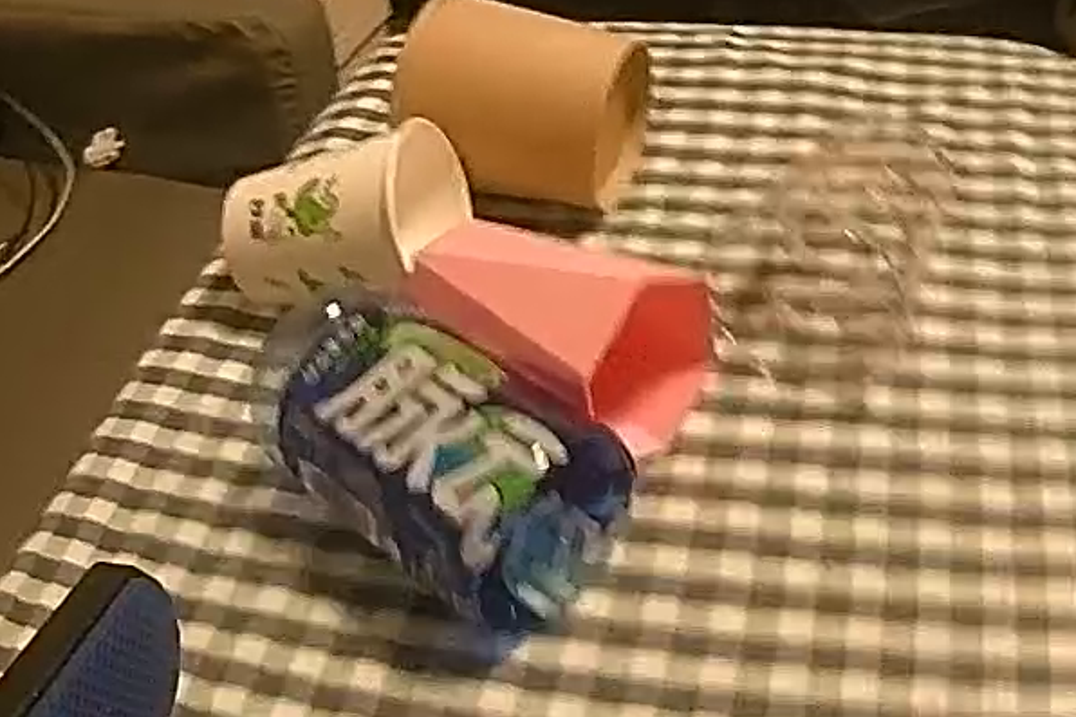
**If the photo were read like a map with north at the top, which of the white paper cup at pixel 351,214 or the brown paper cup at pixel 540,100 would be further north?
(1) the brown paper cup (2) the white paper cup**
(1)

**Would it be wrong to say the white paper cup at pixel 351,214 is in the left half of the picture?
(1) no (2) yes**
(1)

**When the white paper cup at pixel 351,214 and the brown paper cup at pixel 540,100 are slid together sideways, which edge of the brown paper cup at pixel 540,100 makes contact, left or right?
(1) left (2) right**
(1)

